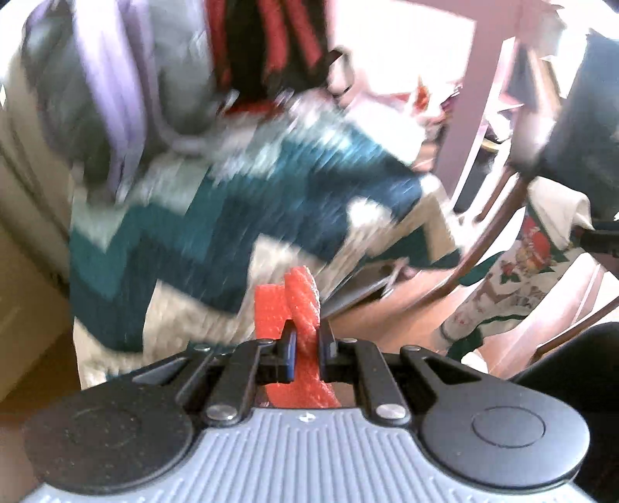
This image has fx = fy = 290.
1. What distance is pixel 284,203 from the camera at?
41.6 cm.
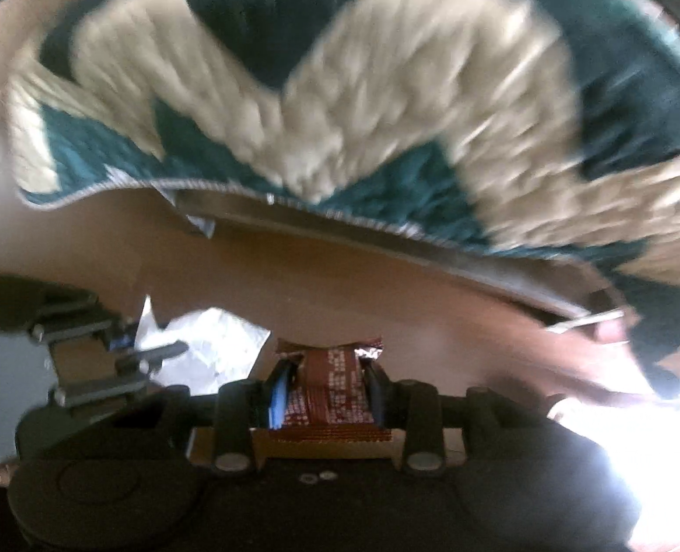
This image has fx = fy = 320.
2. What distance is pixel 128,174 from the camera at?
26.6 cm.
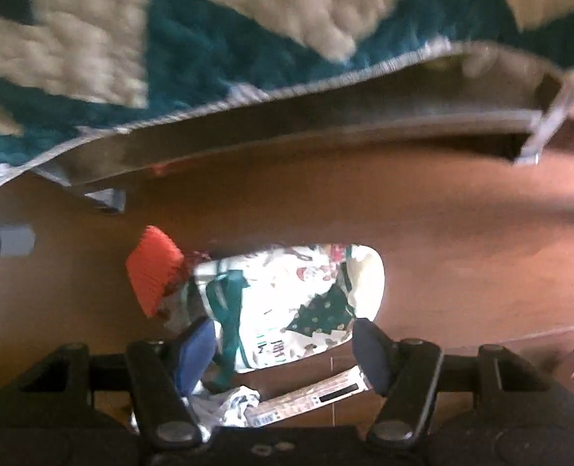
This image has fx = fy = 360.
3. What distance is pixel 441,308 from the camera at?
37.4 cm.
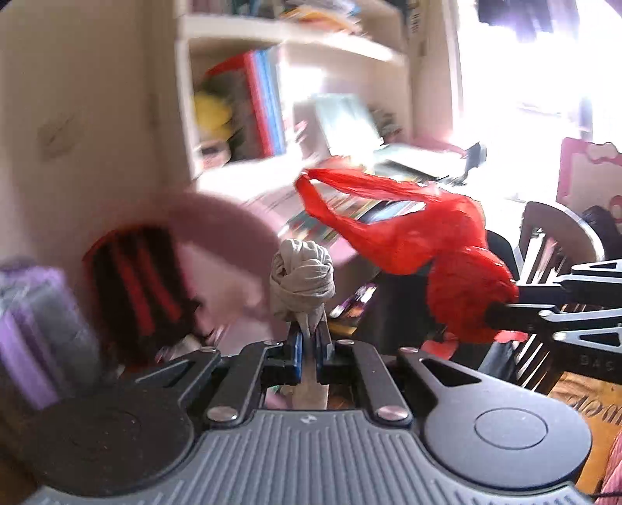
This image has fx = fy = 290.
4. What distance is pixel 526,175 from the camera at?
219.3 cm.
